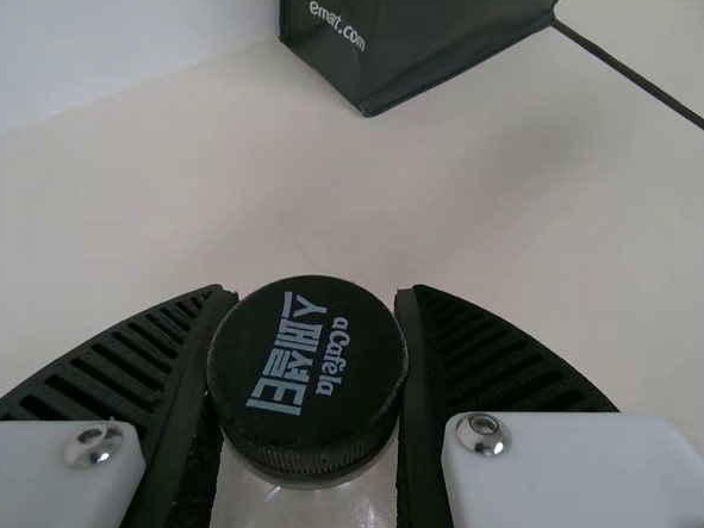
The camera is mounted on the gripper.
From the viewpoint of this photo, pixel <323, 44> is 40.1 cm away.
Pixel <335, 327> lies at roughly 9.8 cm from the camera.
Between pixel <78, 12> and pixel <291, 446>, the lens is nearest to pixel <291, 446>.
